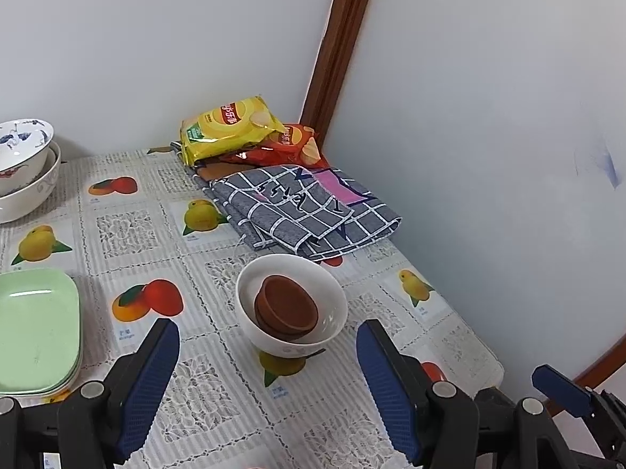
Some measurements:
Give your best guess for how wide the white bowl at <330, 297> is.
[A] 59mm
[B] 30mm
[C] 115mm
C
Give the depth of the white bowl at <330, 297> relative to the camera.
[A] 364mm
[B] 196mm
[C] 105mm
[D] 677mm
A
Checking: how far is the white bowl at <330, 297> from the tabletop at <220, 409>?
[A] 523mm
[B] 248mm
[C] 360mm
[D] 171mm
D
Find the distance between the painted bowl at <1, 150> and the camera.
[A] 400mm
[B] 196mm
A
